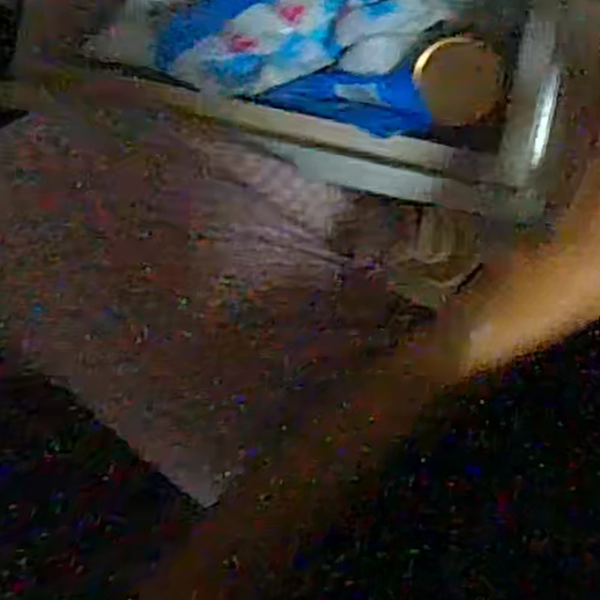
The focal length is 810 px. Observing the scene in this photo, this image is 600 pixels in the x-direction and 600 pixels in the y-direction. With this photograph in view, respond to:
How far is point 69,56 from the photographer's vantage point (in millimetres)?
575

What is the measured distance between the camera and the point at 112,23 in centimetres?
59.0

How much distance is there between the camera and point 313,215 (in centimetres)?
49.8

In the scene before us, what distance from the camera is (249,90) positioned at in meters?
0.601

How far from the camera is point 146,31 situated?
23.45 inches

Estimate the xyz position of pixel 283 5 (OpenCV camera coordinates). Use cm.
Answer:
(-1.4, -22.9, 61.3)

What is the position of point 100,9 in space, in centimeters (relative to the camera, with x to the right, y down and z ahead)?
(-14.0, -20.9, 58.9)

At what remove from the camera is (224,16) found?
1.991 feet

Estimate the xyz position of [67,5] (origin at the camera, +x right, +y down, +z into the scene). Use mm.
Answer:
(-160, -209, 583)

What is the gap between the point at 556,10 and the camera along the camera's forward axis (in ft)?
1.580

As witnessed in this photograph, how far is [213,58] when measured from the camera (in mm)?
598

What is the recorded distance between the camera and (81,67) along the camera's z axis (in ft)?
1.885
